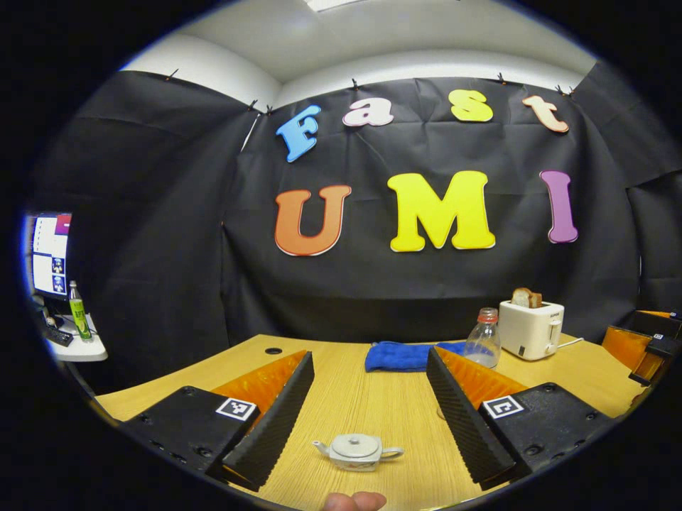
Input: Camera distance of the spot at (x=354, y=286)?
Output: 73.5 centimetres
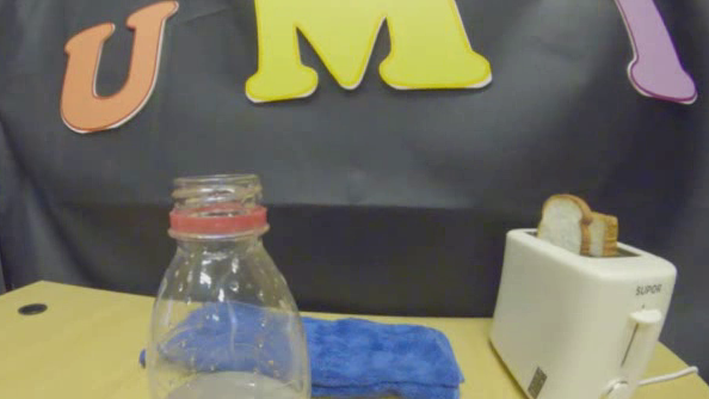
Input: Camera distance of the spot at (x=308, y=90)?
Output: 54.6 centimetres
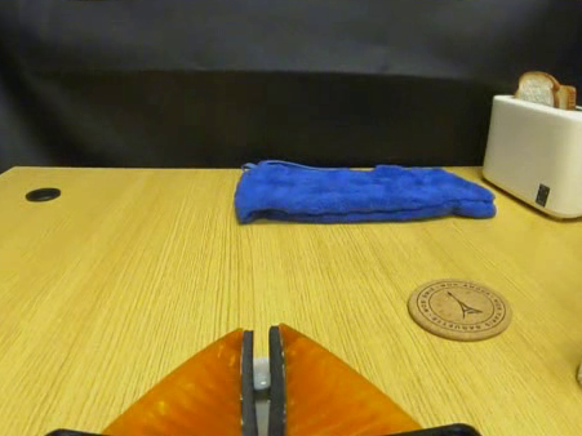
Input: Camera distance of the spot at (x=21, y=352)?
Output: 23.2 centimetres
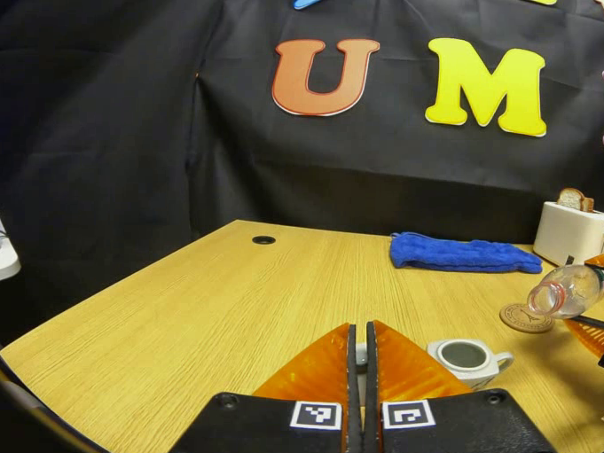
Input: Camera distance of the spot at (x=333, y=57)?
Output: 69.4 centimetres
